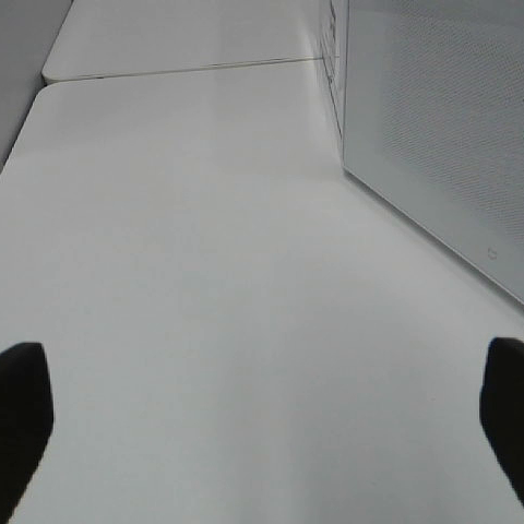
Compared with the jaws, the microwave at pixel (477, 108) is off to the right.
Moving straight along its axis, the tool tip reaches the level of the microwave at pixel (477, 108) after 25.7 cm.
